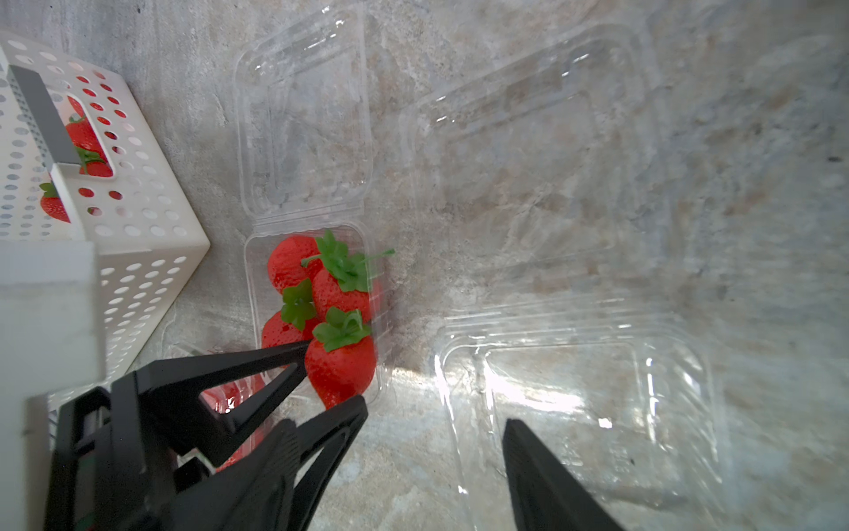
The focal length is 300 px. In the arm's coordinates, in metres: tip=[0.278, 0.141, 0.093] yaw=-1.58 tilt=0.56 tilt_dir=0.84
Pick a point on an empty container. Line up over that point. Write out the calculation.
Empty container: at (597, 390)
Spot straight below the gripper: (470, 345)
Error right in the image ≈ 0.062 m
Error up in the image ≈ -0.010 m
Image right, in the arm's axes = (cos(yaw), sin(yaw)) = (cos(-1.58), sin(-1.58)) = (-0.009, -1.000)
Image up, in the arm's axes = (-sin(yaw), cos(yaw)) = (1.000, -0.009)
Move = error right × image right + error up × image up = 0.062 × (-0.009, -1.000) + (-0.010) × (1.000, -0.009) = (-0.011, -0.062) m
New position = tip + move = (0.278, 0.141) + (-0.011, -0.062) = (0.267, 0.079) m
Distance to move = √((-0.011)² + (-0.062)²) = 0.063 m
Already lined up (within 0.02 m)? 0.063 ≥ 0.02, so no
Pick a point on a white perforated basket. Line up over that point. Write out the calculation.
White perforated basket: at (137, 230)
Spot straight below the gripper: (470, 345)
Error right in the image ≈ -0.229 m
Error up in the image ≈ 0.061 m
Image right, in the arm's axes = (cos(yaw), sin(yaw)) = (cos(-1.58), sin(-1.58)) = (-0.009, -1.000)
Image up, in the arm's axes = (-sin(yaw), cos(yaw)) = (1.000, -0.009)
Move = error right × image right + error up × image up = -0.229 × (-0.009, -1.000) + 0.061 × (1.000, -0.009) = (0.063, 0.228) m
New position = tip + move = (0.278, 0.141) + (0.063, 0.228) = (0.341, 0.369) m
Distance to move = √(0.063² + 0.228²) = 0.237 m
Already lined up (within 0.02 m)? 0.237 ≥ 0.02, so no
